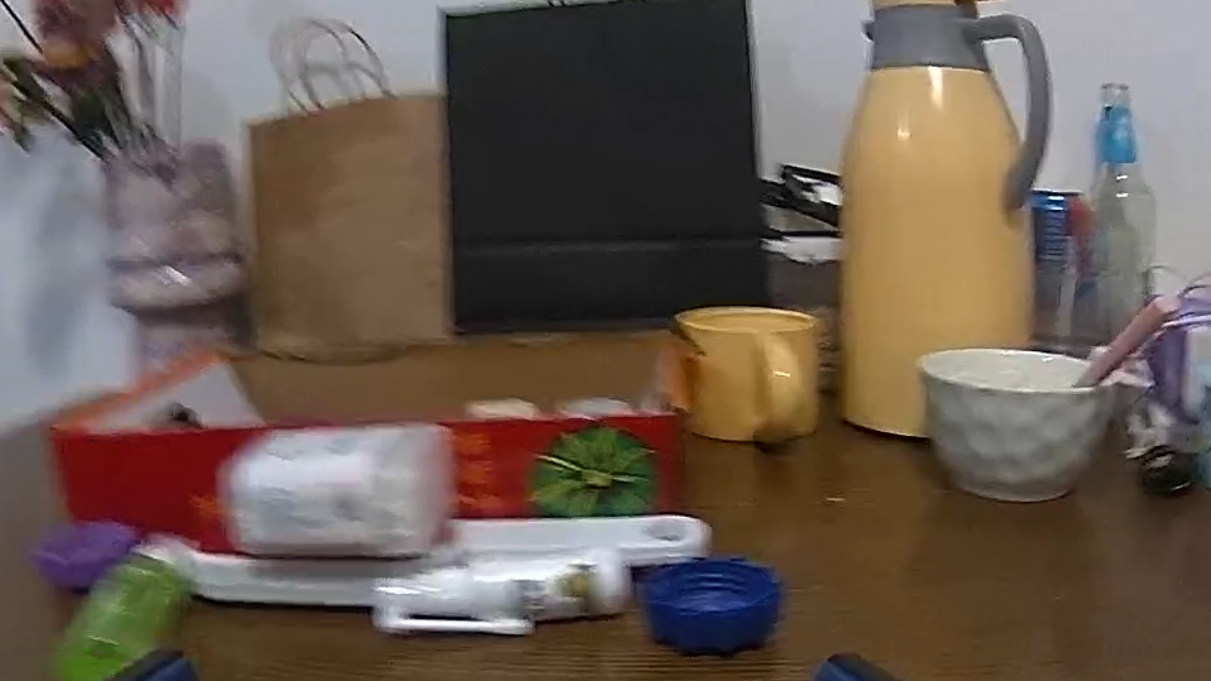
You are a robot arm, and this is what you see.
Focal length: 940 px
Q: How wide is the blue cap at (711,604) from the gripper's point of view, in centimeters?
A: 5.3 cm
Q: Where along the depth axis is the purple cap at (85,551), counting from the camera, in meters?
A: 0.425 m
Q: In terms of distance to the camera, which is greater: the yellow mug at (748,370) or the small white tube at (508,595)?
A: the yellow mug
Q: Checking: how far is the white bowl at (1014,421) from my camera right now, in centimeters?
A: 43.3 cm
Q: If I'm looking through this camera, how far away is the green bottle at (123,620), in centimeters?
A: 32.9 cm
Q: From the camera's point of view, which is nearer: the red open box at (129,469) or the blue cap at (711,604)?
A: the blue cap
